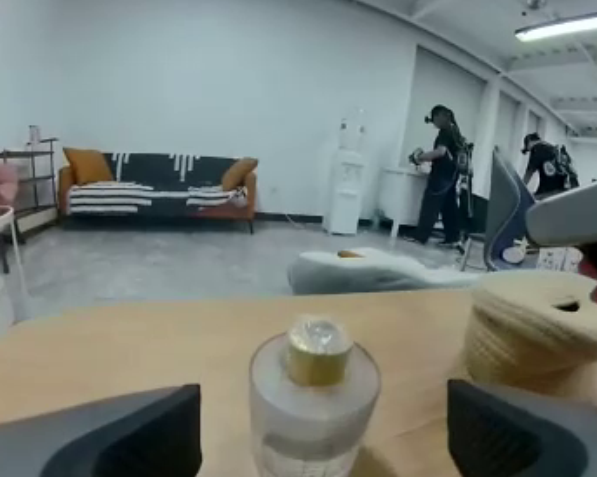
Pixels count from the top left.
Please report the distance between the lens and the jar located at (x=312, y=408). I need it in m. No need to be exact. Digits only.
0.10
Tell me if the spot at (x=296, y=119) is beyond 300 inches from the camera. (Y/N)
N
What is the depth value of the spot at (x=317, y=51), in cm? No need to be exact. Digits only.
270
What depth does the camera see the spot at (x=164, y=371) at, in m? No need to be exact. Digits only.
0.20
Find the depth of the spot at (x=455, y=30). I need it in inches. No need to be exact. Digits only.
107
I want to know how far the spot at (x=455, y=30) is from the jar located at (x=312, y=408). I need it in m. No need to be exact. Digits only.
4.47
